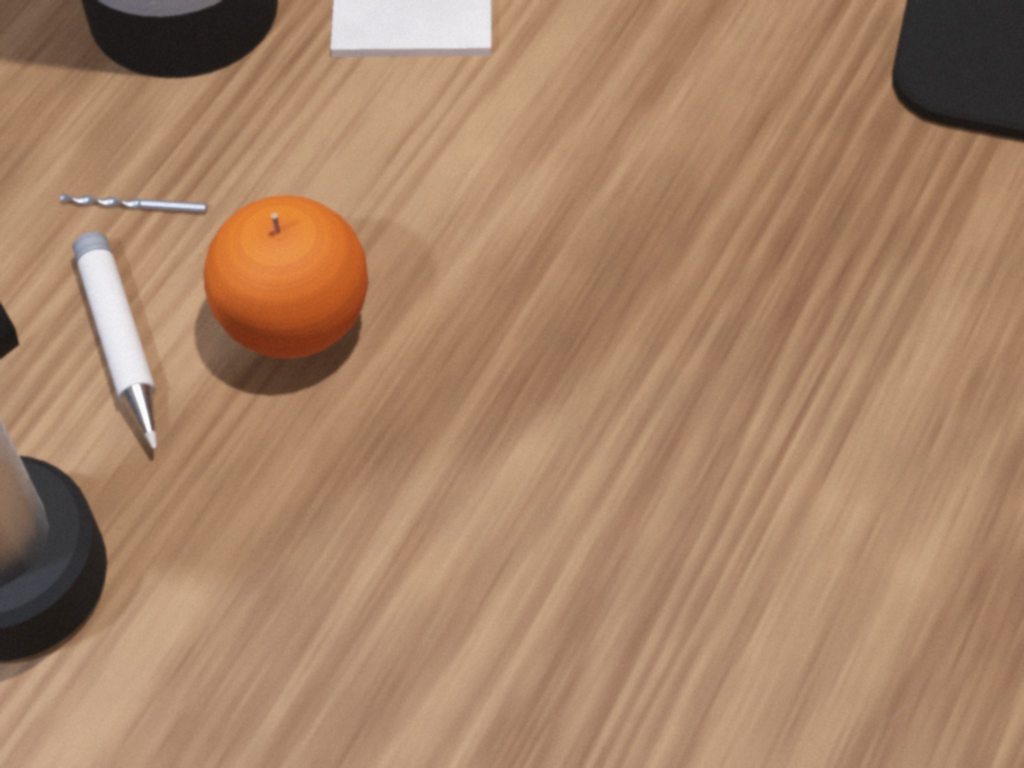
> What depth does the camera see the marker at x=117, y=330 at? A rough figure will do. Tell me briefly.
Roughly 0.72 m from the viewpoint.
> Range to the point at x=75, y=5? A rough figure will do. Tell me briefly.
Roughly 0.83 m from the viewpoint.
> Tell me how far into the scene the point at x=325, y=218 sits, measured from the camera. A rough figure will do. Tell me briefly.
Close to 0.70 m.
